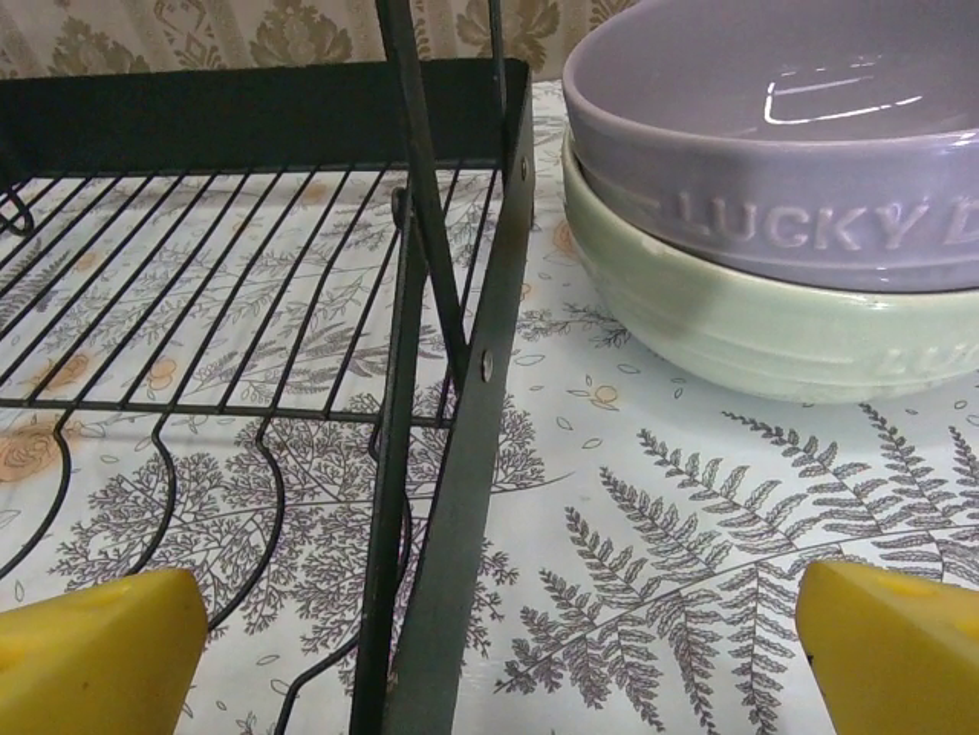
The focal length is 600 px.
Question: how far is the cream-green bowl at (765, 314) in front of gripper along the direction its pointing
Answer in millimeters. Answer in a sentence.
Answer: In the gripper's forward direction, the gap from the tips to the cream-green bowl at (765, 314) measures 61 millimeters.

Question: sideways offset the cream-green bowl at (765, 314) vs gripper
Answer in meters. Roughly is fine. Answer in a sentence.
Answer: The left/right displacement of the cream-green bowl at (765, 314) relative to the tool tip is 0.06 meters right.

